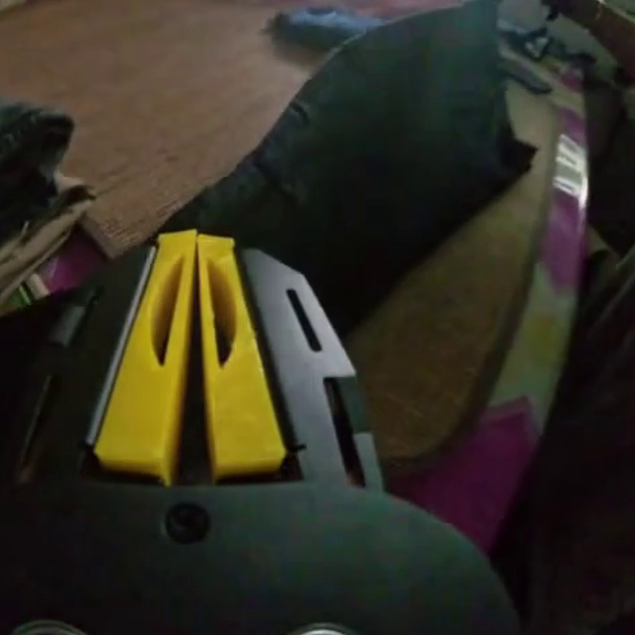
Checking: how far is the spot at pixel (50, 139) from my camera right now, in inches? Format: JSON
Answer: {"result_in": 11.5}
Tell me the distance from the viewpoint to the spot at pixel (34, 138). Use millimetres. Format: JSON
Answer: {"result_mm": 277}
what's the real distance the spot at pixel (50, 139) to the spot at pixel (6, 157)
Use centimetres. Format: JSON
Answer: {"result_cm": 5.4}
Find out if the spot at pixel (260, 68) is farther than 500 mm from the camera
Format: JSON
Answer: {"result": true}
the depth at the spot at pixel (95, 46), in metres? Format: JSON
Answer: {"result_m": 0.696}
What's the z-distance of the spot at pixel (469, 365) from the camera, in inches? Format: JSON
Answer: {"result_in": 15.4}
